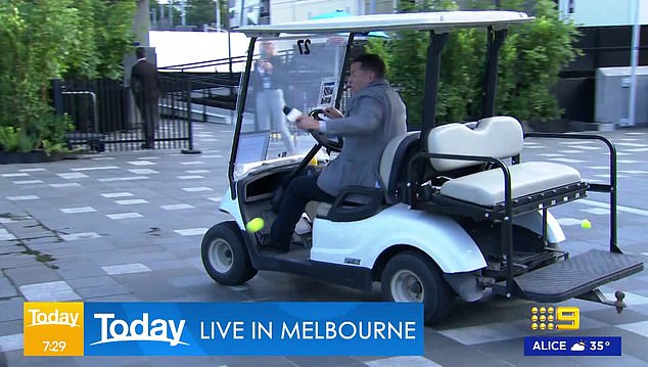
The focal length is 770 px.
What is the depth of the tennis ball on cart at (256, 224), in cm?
537.5
